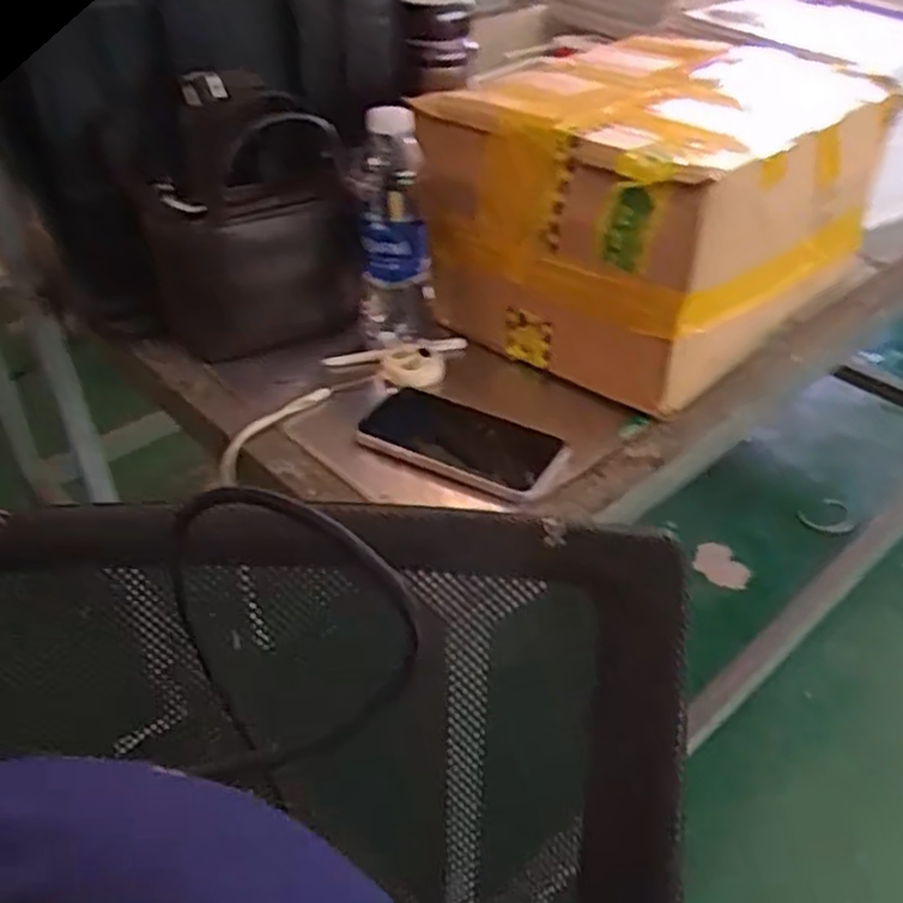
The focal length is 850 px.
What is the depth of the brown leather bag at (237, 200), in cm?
78.3
